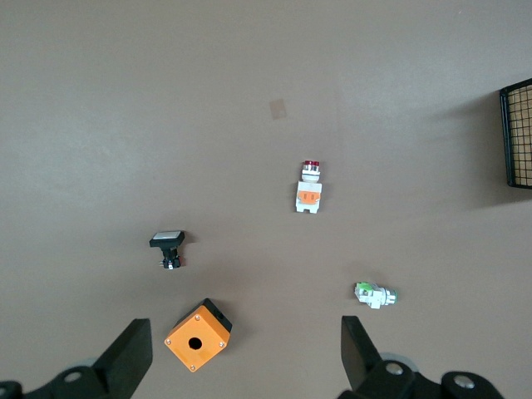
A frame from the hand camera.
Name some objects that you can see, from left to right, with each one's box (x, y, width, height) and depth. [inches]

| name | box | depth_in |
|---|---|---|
| orange black box | [165, 298, 67, 74] | 19.9 |
| white orange connector | [296, 160, 26, 54] | 20.2 |
| white green connector | [354, 282, 43, 27] | 20.4 |

